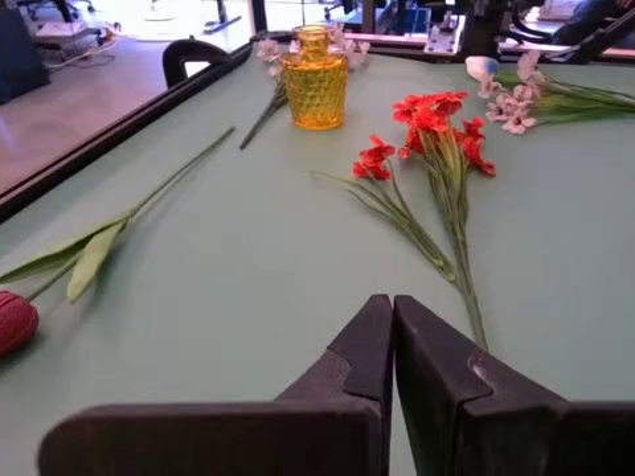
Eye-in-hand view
### If you push the yellow vase sideways from its left side, as seen from the camera, does it move away from the gripper or toward the gripper?
Toward the gripper.

### Should a gripper that must stay clear of the leaf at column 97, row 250 avoid moving left from the yellow vase, as seen by the camera?
Yes.

### Which gripper side, right or left, should face away from the leaf for a sideways push, as the camera sees it?
Right.

### Would the leaf have a smaller row number than the yellow vase in an image array where row 0 is the top?
No.

